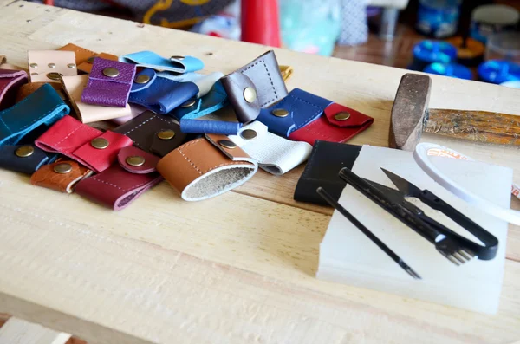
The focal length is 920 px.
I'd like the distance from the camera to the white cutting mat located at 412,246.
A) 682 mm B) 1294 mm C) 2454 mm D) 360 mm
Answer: A
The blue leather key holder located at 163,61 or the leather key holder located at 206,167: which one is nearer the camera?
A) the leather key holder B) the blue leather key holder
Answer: A
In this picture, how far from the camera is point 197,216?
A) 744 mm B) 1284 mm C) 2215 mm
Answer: A
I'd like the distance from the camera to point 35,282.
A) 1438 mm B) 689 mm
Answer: B
